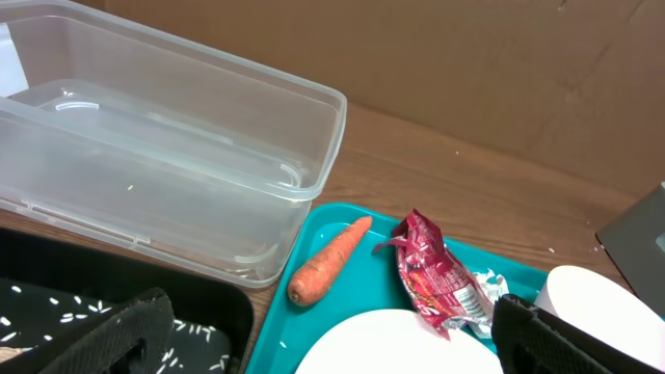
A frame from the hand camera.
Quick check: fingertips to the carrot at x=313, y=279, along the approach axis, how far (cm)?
roughly 12.5 cm

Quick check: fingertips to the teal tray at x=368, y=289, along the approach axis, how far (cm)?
roughly 15.7 cm

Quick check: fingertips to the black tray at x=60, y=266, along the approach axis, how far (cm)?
roughly 9.7 cm

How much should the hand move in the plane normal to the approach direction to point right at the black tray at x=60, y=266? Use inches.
6.8 in left; 2.6 in down

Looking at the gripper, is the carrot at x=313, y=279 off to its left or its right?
left

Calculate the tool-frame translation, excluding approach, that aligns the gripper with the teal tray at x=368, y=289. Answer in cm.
3.2 cm right; 13.8 cm down

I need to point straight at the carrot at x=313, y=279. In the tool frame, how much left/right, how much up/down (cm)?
1.4 cm left; 10.0 cm down

